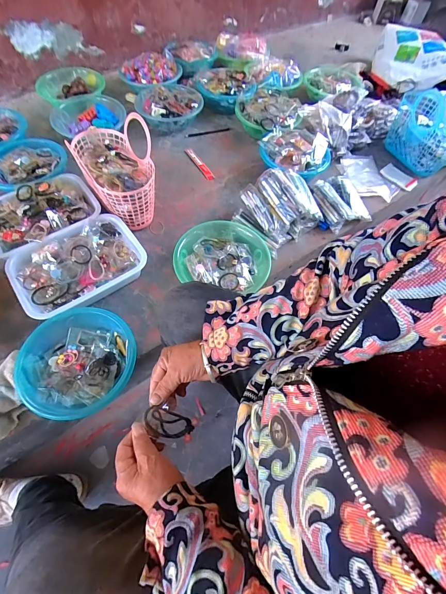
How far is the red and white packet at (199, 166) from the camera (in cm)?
101.2
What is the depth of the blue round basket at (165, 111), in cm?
110.9
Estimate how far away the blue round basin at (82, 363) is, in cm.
62.5
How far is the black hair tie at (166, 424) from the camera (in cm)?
41.5
